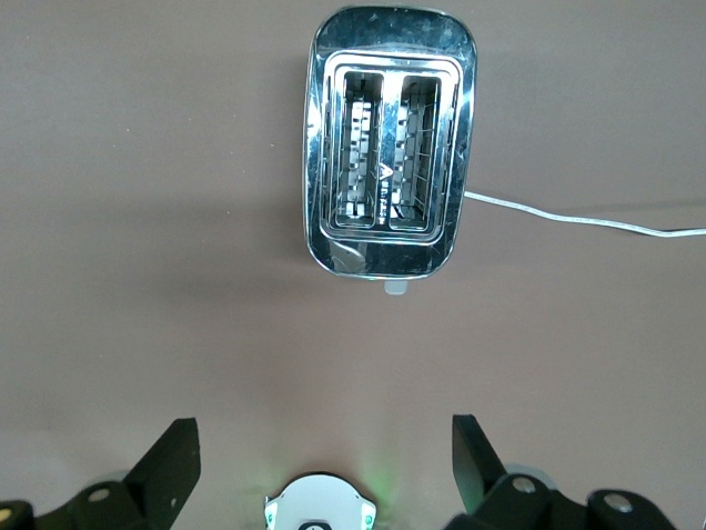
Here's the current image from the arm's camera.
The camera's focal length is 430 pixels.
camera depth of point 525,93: 552 millimetres.
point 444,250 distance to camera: 424 millimetres.
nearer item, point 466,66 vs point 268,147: Point 466,66.
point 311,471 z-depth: 712 millimetres.
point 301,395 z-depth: 671 millimetres.
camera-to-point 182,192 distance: 586 millimetres.
